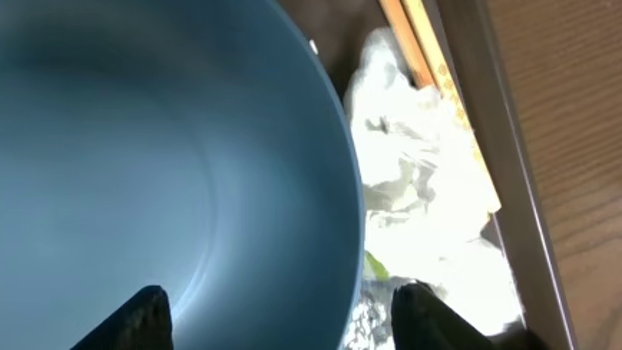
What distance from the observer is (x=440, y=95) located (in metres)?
0.191

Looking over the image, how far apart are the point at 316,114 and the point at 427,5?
92 millimetres

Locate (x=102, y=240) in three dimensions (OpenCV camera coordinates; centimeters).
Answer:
(-7.9, 2.4, 17.2)

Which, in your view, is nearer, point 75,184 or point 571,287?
point 75,184

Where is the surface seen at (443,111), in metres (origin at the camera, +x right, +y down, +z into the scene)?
(0.053, -0.026, 0.190)

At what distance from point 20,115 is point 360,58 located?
5.17 inches

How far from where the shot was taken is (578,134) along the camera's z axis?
24.1cm

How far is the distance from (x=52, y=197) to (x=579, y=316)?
0.842 ft

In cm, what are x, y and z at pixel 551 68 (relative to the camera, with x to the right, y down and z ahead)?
(11.7, -5.3, 23.2)

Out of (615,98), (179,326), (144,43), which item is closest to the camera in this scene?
(144,43)

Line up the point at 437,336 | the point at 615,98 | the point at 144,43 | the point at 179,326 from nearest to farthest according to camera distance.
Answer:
1. the point at 437,336
2. the point at 144,43
3. the point at 179,326
4. the point at 615,98

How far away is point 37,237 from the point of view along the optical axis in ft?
0.541

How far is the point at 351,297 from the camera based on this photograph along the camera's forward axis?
15.3cm

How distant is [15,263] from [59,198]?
0.028 meters

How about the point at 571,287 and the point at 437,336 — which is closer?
the point at 437,336

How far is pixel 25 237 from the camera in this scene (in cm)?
16.3

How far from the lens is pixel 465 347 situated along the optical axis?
7.0 cm

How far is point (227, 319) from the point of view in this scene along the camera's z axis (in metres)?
0.183

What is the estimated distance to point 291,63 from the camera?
14.5 centimetres

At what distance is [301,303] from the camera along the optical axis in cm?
17.0

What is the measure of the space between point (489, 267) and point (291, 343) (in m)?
0.090

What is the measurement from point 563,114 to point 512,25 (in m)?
0.052

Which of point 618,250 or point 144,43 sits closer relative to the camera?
point 144,43
